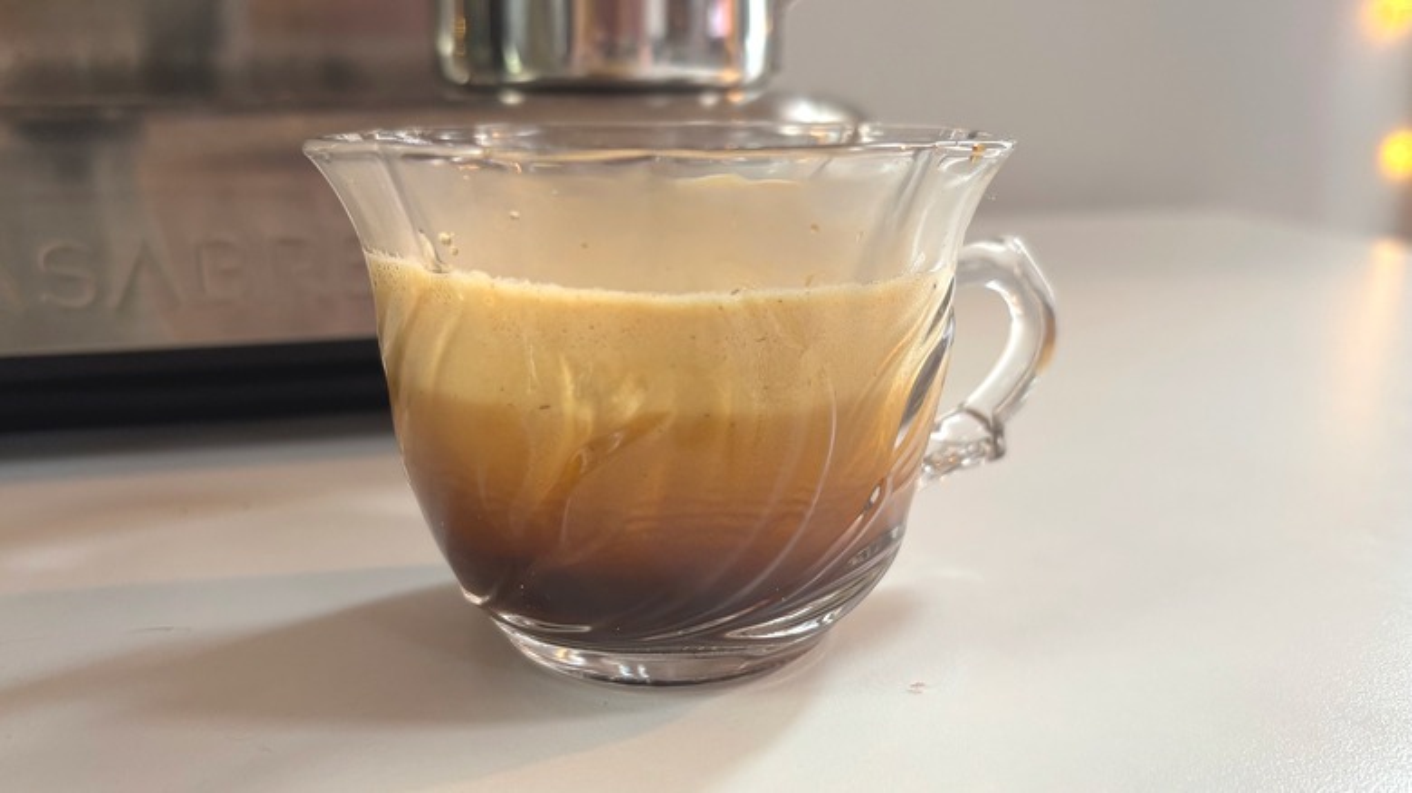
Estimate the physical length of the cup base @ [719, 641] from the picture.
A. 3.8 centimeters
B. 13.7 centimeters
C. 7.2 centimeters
A. 3.8 centimeters
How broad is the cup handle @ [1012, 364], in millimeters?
14 millimeters
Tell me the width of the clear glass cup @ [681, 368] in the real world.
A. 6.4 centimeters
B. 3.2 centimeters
A. 6.4 centimeters
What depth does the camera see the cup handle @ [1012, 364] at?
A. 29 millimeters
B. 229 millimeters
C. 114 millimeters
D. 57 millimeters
B. 229 millimeters
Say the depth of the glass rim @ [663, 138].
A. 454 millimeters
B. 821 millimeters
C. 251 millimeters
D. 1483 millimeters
C. 251 millimeters
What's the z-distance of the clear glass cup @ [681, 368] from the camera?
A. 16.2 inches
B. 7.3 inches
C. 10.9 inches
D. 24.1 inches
B. 7.3 inches
